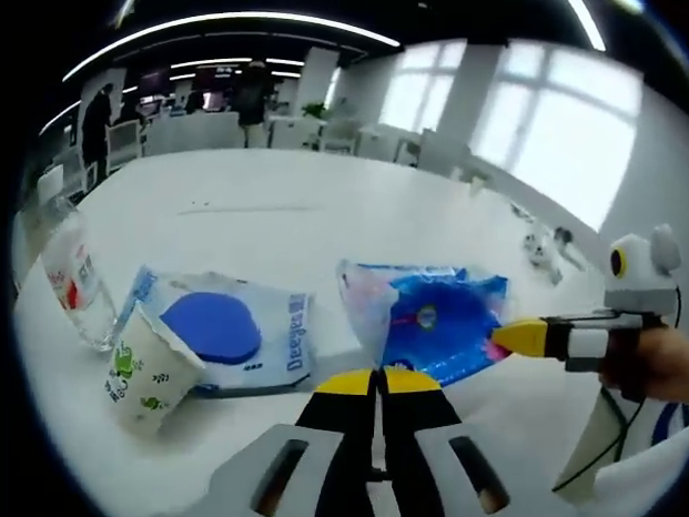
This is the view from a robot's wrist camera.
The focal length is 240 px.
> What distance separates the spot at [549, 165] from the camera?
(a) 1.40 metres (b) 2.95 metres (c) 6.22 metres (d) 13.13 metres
a
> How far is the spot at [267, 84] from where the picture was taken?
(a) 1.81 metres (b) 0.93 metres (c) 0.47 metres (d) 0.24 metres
a
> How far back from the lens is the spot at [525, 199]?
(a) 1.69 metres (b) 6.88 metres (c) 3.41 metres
a
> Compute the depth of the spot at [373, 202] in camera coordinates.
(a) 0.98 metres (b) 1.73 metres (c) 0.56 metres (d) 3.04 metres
c
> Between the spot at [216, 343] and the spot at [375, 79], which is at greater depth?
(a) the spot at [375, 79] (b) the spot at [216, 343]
a
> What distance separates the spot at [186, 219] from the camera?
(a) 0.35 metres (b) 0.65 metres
a
